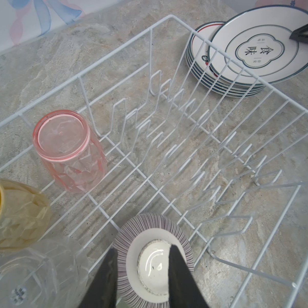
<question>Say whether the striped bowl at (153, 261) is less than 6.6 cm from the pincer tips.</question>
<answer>nope</answer>
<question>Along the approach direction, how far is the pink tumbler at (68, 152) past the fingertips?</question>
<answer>around 109 mm</answer>
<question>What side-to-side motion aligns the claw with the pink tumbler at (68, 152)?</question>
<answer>75 mm left</answer>
